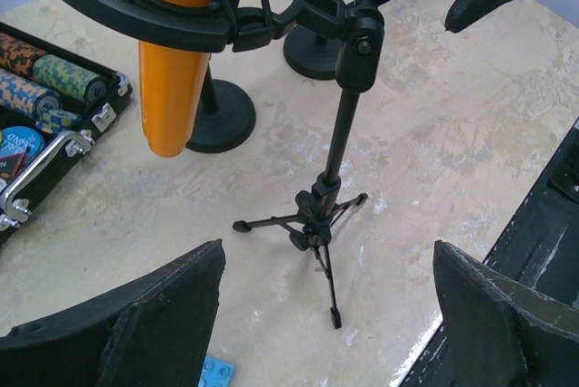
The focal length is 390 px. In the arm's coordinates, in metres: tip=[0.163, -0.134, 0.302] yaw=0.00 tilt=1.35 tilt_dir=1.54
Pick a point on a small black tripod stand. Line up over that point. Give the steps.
Small black tripod stand: at (319, 209)
Spot straight below the gripper: (297, 344)
Error right in the image ≈ 0.006 m
Error up in the image ≈ 0.086 m
Image right, in the arm's axes = (cos(yaw), sin(yaw)) = (cos(0.00), sin(0.00)) = (1.000, 0.000)
Image up, in the arm's axes = (-sin(yaw), cos(yaw)) = (0.000, 1.000)
Move = error right * image right + error up * image up = 0.006 * (1.000, 0.000) + 0.086 * (0.000, 1.000) = (0.006, 0.086) m
Target = tip + move = (0.163, -0.134) + (0.006, 0.086) = (0.169, -0.048) m
Length of the move = sqrt(0.006^2 + 0.086^2) = 0.086 m
Lined up already (within 0.02 m)? 0.086 >= 0.02, so no
